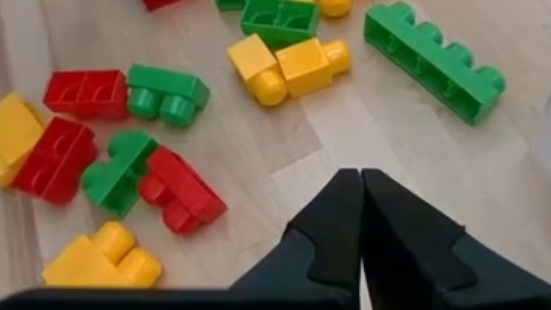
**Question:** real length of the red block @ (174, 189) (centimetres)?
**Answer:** 6.7 centimetres

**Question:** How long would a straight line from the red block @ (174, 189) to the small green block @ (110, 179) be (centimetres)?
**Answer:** 5.2 centimetres

